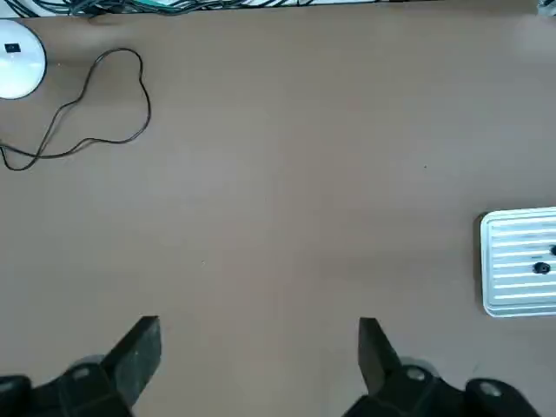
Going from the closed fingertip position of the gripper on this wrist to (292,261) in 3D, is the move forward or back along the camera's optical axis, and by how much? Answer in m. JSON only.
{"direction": "forward", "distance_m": 0.486}

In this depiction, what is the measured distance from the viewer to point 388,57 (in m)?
0.616

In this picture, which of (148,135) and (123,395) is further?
(148,135)

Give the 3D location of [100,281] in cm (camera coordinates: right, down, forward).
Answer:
(-35.1, 13.3, 65.7)

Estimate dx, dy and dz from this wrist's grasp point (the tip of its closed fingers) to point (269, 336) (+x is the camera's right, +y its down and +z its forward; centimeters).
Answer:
(-1.1, 18.8, 49.5)

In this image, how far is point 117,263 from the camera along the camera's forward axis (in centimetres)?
65.4

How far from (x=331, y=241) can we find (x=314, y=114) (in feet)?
0.789

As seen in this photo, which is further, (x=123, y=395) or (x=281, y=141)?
(x=281, y=141)

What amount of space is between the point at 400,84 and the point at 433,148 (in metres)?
0.133

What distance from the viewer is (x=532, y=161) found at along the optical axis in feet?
2.024

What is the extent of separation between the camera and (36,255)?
25.92 inches

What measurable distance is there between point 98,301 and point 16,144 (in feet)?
1.127

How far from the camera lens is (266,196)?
0.637m

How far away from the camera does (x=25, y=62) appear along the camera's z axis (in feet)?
2.071

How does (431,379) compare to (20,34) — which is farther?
(20,34)

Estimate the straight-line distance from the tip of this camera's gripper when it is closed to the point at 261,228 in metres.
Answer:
0.486

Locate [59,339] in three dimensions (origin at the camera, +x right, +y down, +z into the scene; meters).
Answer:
(-0.439, 0.251, 0.666)

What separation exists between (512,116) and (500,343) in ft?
1.401

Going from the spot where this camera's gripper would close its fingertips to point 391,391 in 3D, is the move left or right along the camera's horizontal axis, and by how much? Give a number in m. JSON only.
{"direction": "right", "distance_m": 0.038}

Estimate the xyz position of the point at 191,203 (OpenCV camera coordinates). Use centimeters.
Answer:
(-16.7, -1.8, 64.3)

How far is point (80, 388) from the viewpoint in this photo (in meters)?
0.089

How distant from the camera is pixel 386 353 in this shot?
0.357 feet

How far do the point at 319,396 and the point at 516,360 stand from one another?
0.383 metres

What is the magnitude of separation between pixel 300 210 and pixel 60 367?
0.573 m

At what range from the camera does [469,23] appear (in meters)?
0.607
